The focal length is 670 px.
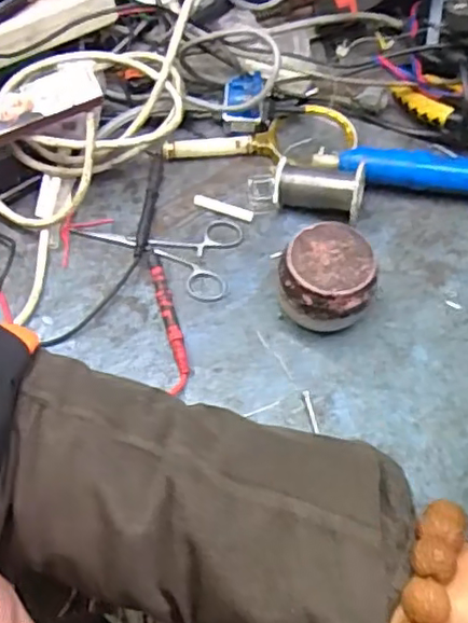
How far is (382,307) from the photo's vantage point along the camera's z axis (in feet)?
1.554

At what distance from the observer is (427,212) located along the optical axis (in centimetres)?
52.1

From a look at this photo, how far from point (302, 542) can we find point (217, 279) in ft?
0.760

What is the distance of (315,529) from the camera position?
11.36 inches

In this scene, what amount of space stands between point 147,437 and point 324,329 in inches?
7.07

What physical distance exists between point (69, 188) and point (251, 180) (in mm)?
143

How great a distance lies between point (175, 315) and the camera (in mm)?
461

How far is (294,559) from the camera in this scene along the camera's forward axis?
28.5 centimetres

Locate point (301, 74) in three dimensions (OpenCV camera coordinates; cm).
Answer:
(5.5, -19.7, 56.7)

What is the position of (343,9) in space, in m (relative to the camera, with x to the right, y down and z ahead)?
(0.095, -0.264, 0.596)

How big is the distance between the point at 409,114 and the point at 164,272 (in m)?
0.252

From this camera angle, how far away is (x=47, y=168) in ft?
1.684

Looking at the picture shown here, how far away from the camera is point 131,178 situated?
539 mm

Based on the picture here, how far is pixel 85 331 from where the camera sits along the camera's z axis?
460 mm

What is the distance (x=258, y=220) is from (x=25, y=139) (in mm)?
185

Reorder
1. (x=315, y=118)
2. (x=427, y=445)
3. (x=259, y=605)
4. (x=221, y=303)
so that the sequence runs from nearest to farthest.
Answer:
1. (x=259, y=605)
2. (x=427, y=445)
3. (x=221, y=303)
4. (x=315, y=118)

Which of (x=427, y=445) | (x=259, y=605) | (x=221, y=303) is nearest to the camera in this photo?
(x=259, y=605)

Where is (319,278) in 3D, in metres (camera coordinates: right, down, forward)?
(0.053, -0.020, 0.423)

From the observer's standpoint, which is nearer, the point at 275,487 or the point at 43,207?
the point at 275,487

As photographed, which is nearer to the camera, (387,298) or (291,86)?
(387,298)

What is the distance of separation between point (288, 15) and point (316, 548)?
50.2 centimetres

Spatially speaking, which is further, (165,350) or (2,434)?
(165,350)

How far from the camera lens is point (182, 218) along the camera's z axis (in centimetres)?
51.5
